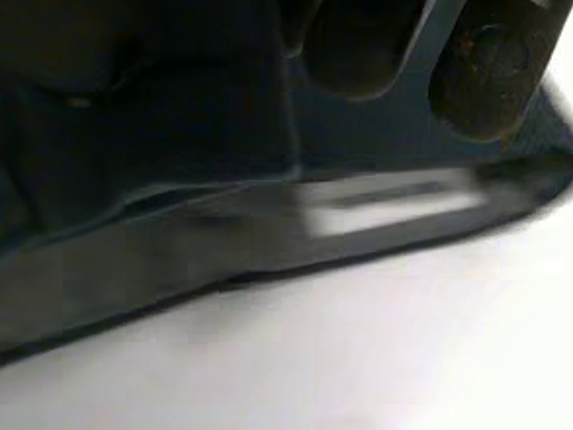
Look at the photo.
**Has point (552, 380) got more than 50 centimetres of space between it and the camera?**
No.

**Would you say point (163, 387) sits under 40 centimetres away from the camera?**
Yes.

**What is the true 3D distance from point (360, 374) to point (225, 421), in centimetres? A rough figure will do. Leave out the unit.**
5

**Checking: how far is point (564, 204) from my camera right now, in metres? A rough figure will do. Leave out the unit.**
0.31

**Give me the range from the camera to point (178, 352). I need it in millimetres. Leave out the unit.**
197

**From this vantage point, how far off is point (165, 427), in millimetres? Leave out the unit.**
189

